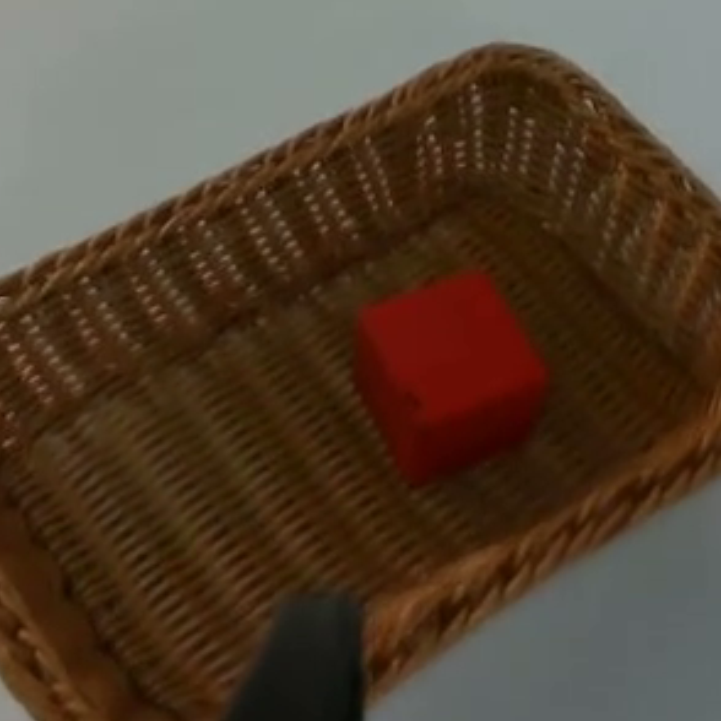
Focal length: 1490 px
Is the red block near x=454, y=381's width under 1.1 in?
No.
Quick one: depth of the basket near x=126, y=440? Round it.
Around 53 cm.
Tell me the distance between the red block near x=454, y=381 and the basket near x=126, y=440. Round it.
Best guess: 12 cm.
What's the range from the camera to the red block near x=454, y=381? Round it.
49 cm from the camera.
